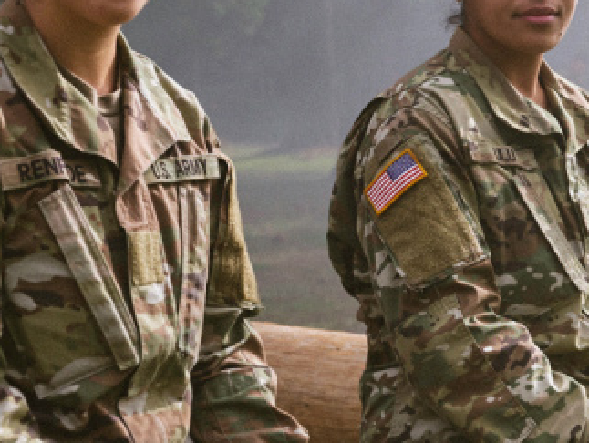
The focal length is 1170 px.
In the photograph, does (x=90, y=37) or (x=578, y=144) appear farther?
(x=578, y=144)

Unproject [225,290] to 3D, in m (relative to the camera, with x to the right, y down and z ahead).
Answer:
(-0.13, 0.13, 2.20)

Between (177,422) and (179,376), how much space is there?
8cm

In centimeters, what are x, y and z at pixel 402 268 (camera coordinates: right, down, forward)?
(23, 10, 257)

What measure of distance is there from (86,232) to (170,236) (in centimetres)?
20

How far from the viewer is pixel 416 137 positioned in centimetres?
264

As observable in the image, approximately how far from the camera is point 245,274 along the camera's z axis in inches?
88.1

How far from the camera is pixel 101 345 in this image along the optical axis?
1904 mm

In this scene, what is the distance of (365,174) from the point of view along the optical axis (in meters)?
2.75

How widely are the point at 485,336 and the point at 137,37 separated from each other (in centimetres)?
2064

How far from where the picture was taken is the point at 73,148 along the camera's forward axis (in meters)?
1.94

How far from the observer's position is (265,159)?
1910cm

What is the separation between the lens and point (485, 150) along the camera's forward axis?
106 inches

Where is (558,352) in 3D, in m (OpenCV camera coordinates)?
(0.60, 0.30, 2.68)

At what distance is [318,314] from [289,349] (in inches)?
213

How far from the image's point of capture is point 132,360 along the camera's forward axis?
1.91 meters

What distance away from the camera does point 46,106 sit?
1949mm

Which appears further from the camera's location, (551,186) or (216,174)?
(551,186)

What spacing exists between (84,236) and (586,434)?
1197mm

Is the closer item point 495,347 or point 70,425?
point 70,425

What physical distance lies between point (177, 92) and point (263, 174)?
15.5m
